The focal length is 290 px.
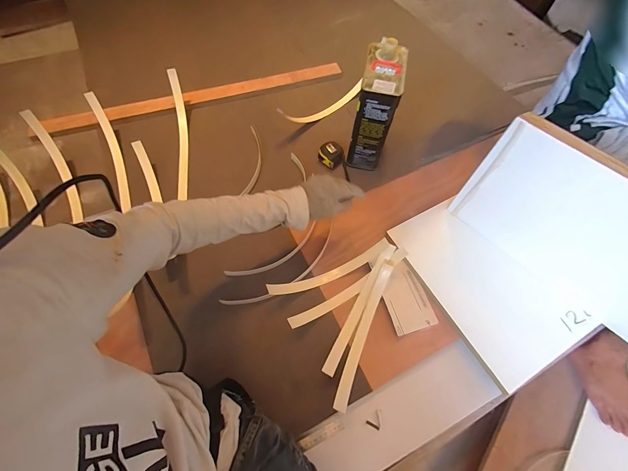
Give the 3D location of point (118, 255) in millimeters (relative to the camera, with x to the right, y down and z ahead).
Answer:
(-189, 20, 279)

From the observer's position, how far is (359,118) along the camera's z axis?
657mm

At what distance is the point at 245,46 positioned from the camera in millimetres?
1290

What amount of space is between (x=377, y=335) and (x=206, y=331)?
365 millimetres

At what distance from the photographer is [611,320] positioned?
23.38 inches

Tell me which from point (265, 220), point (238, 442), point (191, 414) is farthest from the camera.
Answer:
point (265, 220)

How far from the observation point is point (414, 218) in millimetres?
722

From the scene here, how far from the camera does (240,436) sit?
410mm

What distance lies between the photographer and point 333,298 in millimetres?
642

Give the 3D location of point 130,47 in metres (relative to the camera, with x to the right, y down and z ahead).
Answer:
(-0.714, -0.734, 1.123)

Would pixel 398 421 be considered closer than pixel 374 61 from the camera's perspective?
Yes

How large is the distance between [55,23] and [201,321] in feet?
4.372

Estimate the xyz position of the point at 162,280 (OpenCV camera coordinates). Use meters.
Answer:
(-0.334, 0.100, 0.637)

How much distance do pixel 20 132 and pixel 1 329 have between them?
99.7 cm

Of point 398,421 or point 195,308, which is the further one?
point 195,308

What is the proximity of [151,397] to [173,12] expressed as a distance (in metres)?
1.305

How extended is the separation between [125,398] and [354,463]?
0.464 m

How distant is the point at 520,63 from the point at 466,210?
73.9cm

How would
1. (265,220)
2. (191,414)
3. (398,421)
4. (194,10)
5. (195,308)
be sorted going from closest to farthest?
(191,414)
(265,220)
(398,421)
(195,308)
(194,10)

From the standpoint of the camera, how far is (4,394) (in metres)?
0.154

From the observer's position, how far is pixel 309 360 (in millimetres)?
575

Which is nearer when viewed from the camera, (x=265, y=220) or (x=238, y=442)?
(x=238, y=442)

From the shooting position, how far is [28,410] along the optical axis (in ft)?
0.533
